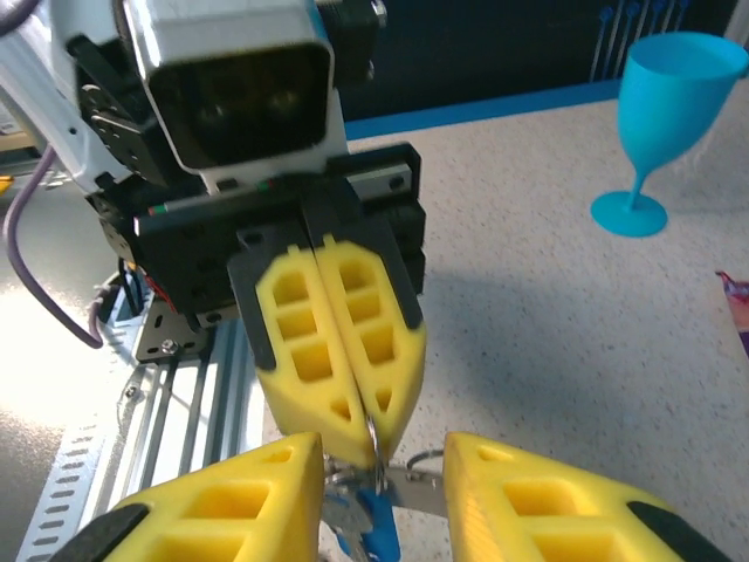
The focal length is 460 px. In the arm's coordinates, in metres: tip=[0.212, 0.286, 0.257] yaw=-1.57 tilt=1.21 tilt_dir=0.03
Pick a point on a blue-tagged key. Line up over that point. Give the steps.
Blue-tagged key: at (372, 529)
Going straight down, the gripper lands at: (398, 526)
Offset right in the picture ≈ -0.008 m
Offset up in the picture ≈ -0.001 m
Picture right, in the arm's axes = (cos(yaw), sin(yaw)) = (cos(-1.57), sin(-1.57)) = (0.001, -1.000)
Picture up, in the arm's axes = (-sin(yaw), cos(yaw)) = (1.000, 0.001)
Move = offset right * picture right + offset up * picture up = -0.008 * (0.001, -1.000) + (-0.001) * (1.000, 0.001) = (-0.001, 0.008) m
Goal = tip + move = (0.212, 0.286) + (-0.001, 0.008) = (0.211, 0.294) m
Length of the move = sqrt((-0.001)^2 + 0.008^2) = 0.008 m
Lined up before the move (within 0.02 m)? 0.008 < 0.02, so yes
